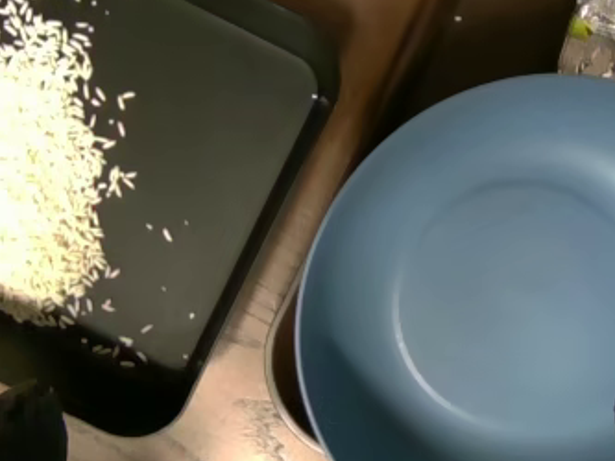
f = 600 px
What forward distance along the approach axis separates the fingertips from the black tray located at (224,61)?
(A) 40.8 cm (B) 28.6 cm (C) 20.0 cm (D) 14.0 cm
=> C
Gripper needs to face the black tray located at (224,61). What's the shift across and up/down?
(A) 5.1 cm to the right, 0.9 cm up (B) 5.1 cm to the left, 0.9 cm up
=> B
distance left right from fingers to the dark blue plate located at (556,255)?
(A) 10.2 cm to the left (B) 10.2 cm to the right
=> B
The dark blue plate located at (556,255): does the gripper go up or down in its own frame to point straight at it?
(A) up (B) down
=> B
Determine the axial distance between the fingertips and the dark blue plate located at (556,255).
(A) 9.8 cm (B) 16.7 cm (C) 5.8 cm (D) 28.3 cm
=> B
